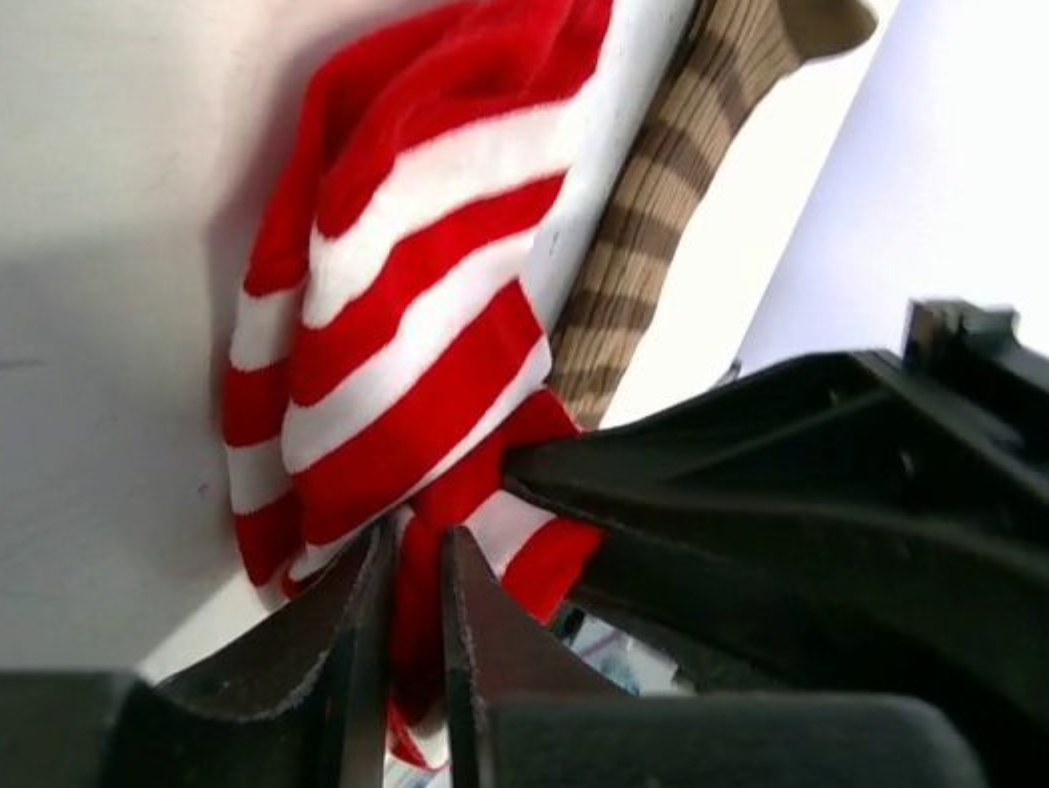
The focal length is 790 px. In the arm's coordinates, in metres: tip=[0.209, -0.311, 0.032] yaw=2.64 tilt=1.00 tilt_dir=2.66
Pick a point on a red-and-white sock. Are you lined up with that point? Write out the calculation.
Red-and-white sock: pixel (388, 365)
Going straight down, the gripper lands at: (419, 538)
Offset right in the image ~ 0.004 m
Offset up in the image ~ 0.039 m
Image right, in the arm's axes = (cos(yaw), sin(yaw)) = (cos(2.64), sin(2.64)) = (-0.877, 0.481)
Image up, in the arm's axes = (-sin(yaw), cos(yaw)) = (-0.481, -0.877)
Move = offset right * image right + offset up * image up = 0.004 * (-0.877, 0.481) + 0.039 * (-0.481, -0.877) = (-0.022, -0.032) m
Target = tip + move = (0.209, -0.311) + (-0.022, -0.032) = (0.187, -0.343) m
Distance to move = sqrt((-0.022)**2 + (-0.032)**2) = 0.039 m
Lined up (within 0.02 m)? 0.039 >= 0.02, so no
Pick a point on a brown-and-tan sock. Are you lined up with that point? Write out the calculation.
Brown-and-tan sock: pixel (770, 15)
Going straight down, the gripper lands at: (419, 538)
Offset right in the image ~ 0.188 m
Offset up in the image ~ 0.034 m
Image right, in the arm's axes = (cos(yaw), sin(yaw)) = (cos(2.64), sin(2.64)) = (-0.877, 0.481)
Image up, in the arm's axes = (-sin(yaw), cos(yaw)) = (-0.481, -0.877)
Move = offset right * image right + offset up * image up = 0.188 * (-0.877, 0.481) + 0.034 * (-0.481, -0.877) = (-0.181, 0.061) m
Target = tip + move = (0.209, -0.311) + (-0.181, 0.061) = (0.028, -0.250) m
Distance to move = sqrt((-0.181)**2 + 0.061**2) = 0.191 m
Lined up (within 0.02 m)? 0.191 >= 0.02, so no
